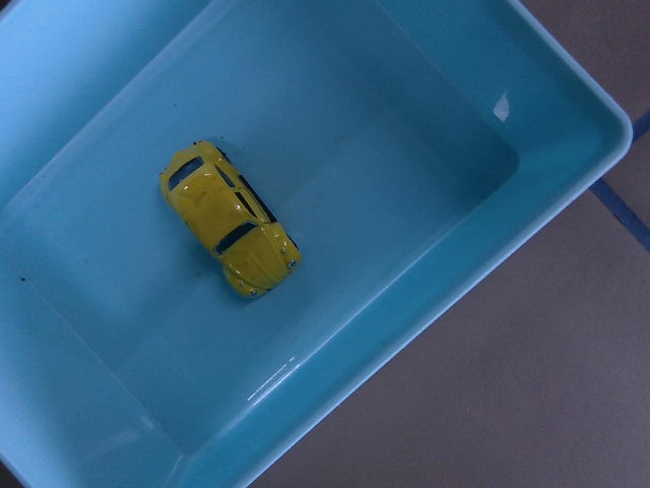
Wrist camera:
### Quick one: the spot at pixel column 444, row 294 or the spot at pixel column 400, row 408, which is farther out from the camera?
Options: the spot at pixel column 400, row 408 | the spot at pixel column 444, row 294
the spot at pixel column 400, row 408

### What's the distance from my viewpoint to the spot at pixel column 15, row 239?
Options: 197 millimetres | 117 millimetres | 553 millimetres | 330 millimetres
330 millimetres

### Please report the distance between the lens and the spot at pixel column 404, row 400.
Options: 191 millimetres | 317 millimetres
317 millimetres

